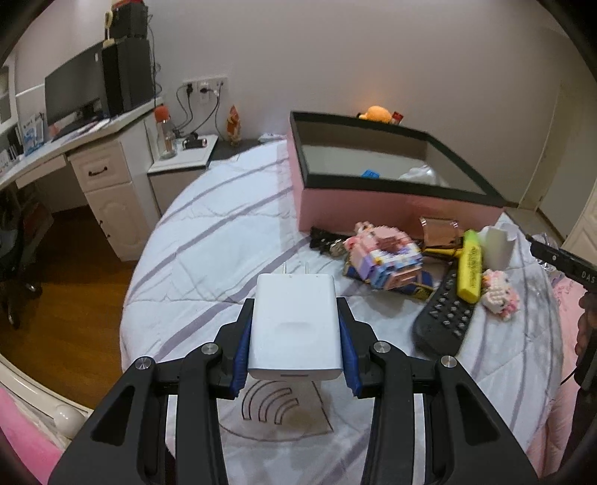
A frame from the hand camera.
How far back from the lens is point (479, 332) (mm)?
139
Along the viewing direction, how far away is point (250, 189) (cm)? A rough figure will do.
26
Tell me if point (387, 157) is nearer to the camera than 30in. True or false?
true
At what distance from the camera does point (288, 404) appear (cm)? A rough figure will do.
11
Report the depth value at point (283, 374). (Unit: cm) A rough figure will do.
8
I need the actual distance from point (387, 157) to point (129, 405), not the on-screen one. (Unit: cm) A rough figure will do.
44
